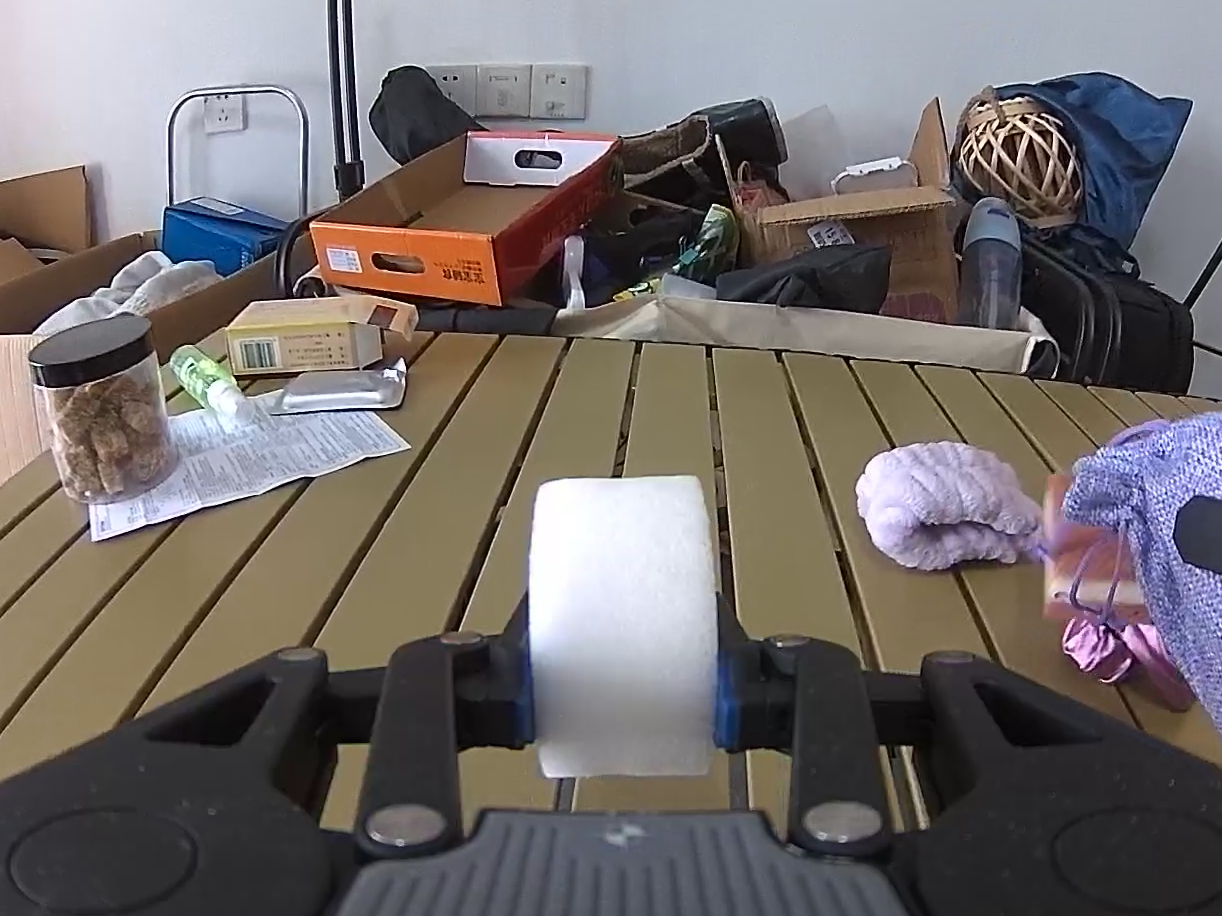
How much is the width of the white foam block? Tell me briefly.
Answer:
Maybe 0.029m.
Please compute the straight-line distance between the white foam block at (623, 569) and the lilac fluffy cloth at (940, 506). Answer in a sentence.
Answer:
I get 0.268m.
So which is further, the lilac fluffy cloth at (940, 506) or the white foam block? Answer in a sentence.
Answer:
The more distant is the lilac fluffy cloth.
Determine the length of the white foam block. Tell me briefly.
Answer:
close to 0.051m
